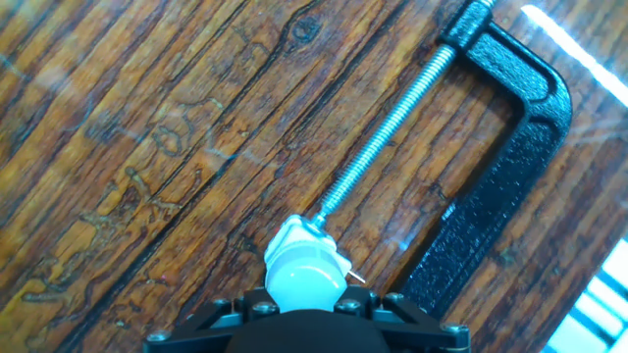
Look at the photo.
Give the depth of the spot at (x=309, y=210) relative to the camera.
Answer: It's roughly 36.0 centimetres from the lens.
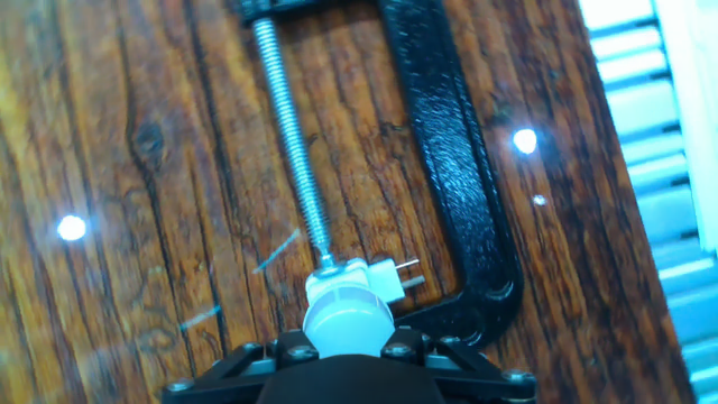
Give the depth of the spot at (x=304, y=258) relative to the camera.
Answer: It's roughly 36.1 centimetres from the lens.
